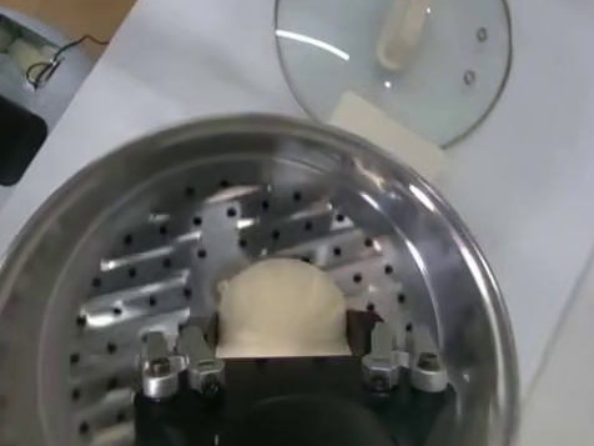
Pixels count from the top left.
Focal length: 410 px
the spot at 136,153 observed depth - 24.5 cm
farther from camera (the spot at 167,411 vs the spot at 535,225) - The spot at 535,225
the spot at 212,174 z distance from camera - 28.9 cm
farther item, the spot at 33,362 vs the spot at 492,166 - The spot at 492,166
